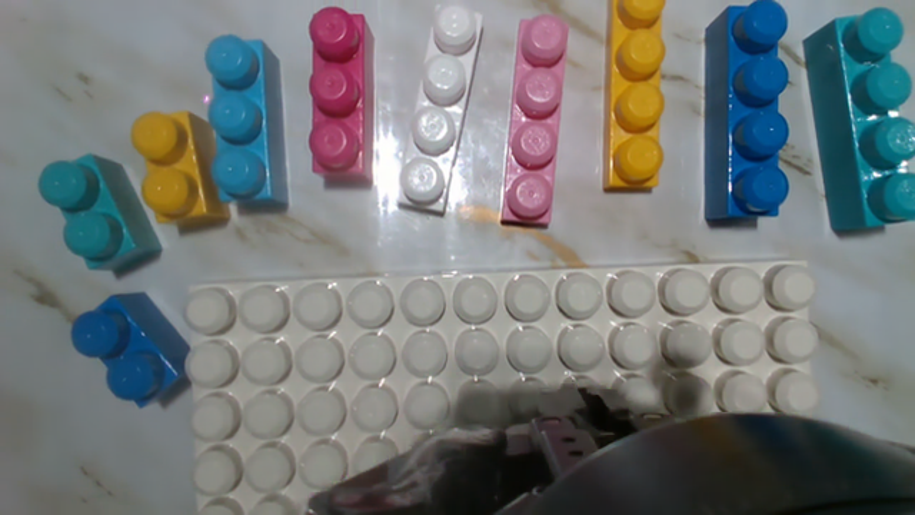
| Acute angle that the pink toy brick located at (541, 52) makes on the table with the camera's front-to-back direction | 3 deg |
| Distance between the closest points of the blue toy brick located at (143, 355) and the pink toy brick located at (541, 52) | 21.3 cm |
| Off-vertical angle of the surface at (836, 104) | 2 deg |
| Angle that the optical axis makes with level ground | 88 deg |
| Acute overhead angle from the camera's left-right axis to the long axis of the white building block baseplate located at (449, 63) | 78 deg |
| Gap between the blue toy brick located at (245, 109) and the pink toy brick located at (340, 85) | 2.4 cm |
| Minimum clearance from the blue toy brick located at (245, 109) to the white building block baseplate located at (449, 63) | 7.0 cm |
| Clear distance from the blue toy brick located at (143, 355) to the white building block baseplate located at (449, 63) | 16.1 cm |
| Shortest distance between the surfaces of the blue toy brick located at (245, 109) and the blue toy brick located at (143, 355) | 8.4 cm |
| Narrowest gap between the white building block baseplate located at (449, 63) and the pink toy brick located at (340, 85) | 1.9 cm |
